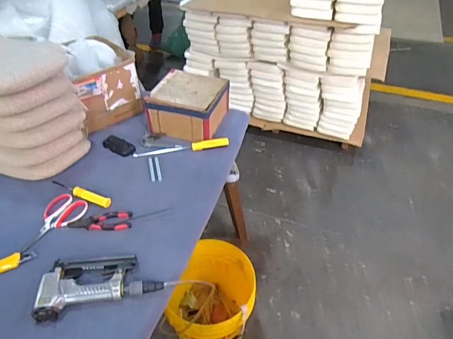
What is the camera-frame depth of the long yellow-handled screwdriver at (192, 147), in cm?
107.7
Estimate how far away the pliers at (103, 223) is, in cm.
87.8
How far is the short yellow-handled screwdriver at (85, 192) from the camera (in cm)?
95.2
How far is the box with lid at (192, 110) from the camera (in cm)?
116.2
